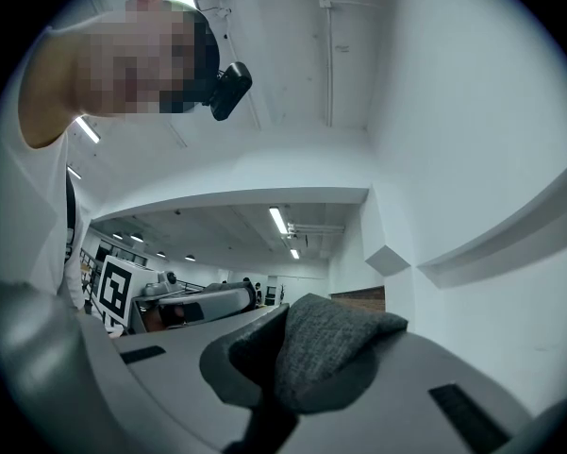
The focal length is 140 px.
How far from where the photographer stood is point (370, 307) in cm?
168.2

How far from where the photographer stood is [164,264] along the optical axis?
6658mm

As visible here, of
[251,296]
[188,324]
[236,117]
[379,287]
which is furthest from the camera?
[236,117]

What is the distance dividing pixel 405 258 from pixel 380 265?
29.6 cm

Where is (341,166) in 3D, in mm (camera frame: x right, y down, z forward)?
(560, -590, 1272)

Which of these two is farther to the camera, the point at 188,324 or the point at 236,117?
the point at 236,117

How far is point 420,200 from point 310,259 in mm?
5760

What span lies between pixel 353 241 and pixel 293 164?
1.797m

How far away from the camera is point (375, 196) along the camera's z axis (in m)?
0.963

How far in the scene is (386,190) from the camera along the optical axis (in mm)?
940

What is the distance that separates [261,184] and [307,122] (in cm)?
123.1

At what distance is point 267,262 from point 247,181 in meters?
5.318

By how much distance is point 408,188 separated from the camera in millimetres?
768

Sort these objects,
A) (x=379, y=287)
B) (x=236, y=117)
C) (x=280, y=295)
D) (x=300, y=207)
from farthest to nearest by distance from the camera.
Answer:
(x=280, y=295)
(x=300, y=207)
(x=236, y=117)
(x=379, y=287)

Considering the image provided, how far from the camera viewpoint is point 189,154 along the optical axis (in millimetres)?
2117

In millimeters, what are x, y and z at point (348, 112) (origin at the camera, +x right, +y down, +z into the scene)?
(763, -1384, 1378)

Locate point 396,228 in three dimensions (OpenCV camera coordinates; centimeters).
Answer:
(74.1, 0.4, 78.6)

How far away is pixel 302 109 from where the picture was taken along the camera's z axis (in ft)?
5.360

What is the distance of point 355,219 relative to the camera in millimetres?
2356

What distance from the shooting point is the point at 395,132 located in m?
0.832

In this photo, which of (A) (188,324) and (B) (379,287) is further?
(B) (379,287)

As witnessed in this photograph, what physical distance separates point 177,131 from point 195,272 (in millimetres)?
6412

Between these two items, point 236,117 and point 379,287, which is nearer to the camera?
point 379,287
